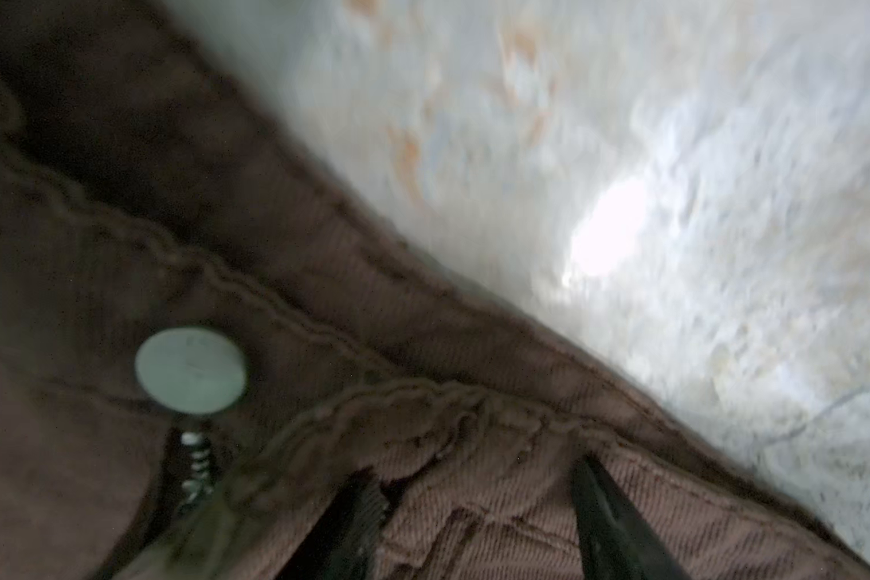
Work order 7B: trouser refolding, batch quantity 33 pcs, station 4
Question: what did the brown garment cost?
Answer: can't tell from the photo

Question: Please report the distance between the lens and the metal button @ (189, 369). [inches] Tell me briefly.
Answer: In camera coordinates, the metal button @ (189, 369) has a depth of 3.1in.

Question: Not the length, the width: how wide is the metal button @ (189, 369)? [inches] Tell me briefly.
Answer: In reality, the metal button @ (189, 369) is 0.9in wide.

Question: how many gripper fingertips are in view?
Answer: Two dark fingertips are visible at the bottom edge.

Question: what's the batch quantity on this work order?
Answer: The batch quantity is 33 pcs.

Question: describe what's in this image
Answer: A close-up of a brown twill garment with a pale round button, visible stitching and part of a zipper, lying on a whitish stained surface with a bright glare spot, with two dark gripper tips at the bottom edge.

